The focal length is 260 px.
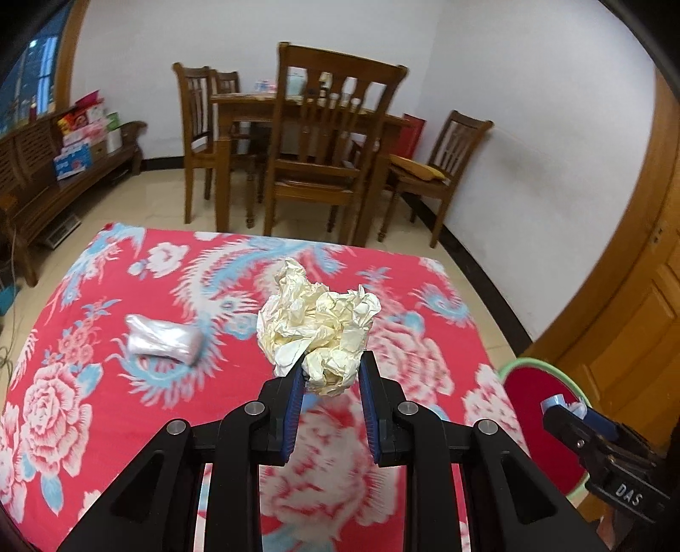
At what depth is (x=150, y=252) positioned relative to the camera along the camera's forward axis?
289 millimetres

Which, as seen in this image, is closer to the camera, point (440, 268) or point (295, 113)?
point (440, 268)

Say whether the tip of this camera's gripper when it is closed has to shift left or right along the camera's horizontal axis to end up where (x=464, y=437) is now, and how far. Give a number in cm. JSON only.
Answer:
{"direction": "right", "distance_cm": 3.9}

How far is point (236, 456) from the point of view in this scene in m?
0.05

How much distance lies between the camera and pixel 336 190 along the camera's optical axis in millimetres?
955

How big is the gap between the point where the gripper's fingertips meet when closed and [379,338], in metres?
0.15

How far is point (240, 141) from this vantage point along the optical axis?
1853mm

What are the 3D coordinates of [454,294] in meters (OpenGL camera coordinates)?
(0.177, -0.007, -0.361)

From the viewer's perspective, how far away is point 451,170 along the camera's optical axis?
4.538 ft

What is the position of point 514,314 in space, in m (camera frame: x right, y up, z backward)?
(0.915, -0.122, -1.105)

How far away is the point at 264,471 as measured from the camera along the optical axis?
151 mm

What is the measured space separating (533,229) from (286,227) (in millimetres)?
1323

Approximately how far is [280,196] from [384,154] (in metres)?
0.50

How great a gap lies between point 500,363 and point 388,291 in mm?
1021

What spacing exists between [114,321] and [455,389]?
0.36m

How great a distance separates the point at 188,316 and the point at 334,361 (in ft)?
0.66

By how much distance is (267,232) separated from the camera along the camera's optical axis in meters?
1.07

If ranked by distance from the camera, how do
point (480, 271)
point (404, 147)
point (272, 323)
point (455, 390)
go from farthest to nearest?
1. point (404, 147)
2. point (480, 271)
3. point (455, 390)
4. point (272, 323)

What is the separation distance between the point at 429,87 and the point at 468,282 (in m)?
1.72

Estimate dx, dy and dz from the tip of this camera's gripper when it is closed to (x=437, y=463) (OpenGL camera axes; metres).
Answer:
(0.025, -0.007, 0.080)

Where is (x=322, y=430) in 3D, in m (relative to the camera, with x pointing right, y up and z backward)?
(-0.009, -0.110, -0.185)

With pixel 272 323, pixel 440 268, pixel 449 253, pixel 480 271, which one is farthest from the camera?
pixel 449 253

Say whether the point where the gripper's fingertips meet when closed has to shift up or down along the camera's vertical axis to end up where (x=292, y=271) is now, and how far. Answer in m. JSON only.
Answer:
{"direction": "up", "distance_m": 0.044}

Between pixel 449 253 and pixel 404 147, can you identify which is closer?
pixel 449 253

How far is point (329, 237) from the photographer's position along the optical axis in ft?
4.80

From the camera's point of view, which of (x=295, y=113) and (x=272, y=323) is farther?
(x=295, y=113)

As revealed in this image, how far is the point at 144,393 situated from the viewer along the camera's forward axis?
0.541 feet
